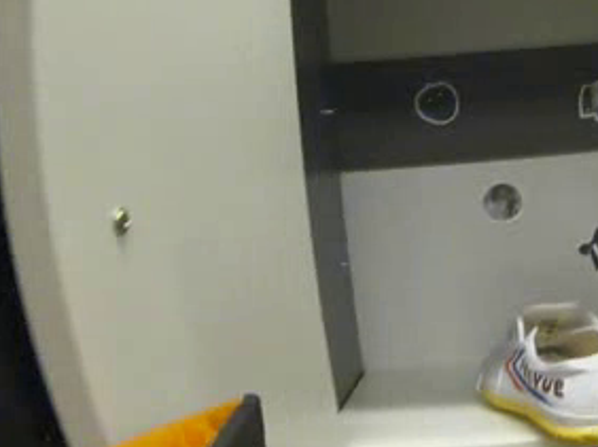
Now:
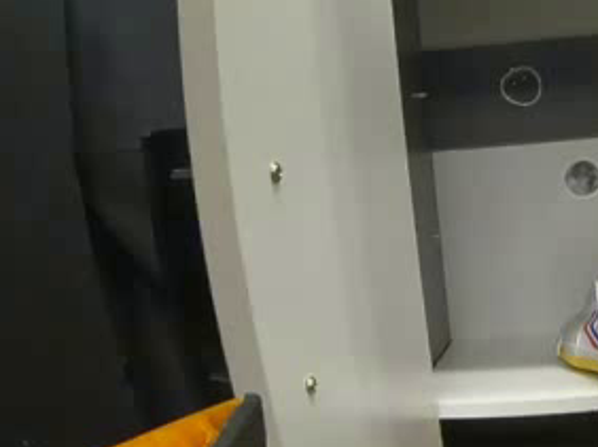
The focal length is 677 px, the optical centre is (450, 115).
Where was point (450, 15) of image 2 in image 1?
[363, 26]
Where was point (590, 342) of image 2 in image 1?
[513, 382]
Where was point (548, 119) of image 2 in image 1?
[465, 139]
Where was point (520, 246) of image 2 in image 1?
[433, 275]
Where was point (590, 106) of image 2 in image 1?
[511, 126]
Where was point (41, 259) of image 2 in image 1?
out of view
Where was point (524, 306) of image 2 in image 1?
[439, 340]
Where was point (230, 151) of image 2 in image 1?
[60, 198]
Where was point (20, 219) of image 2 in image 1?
out of view
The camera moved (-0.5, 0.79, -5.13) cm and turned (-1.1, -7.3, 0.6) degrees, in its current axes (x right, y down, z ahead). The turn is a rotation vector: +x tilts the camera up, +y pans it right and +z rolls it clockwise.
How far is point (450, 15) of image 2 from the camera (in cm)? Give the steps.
In image 1: (363, 26)
Lens distortion: too large to triangulate
Depth: about 69.9 cm
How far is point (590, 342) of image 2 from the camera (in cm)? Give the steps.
In image 1: (513, 382)
Lens distortion: too large to triangulate
Depth: about 49.7 cm
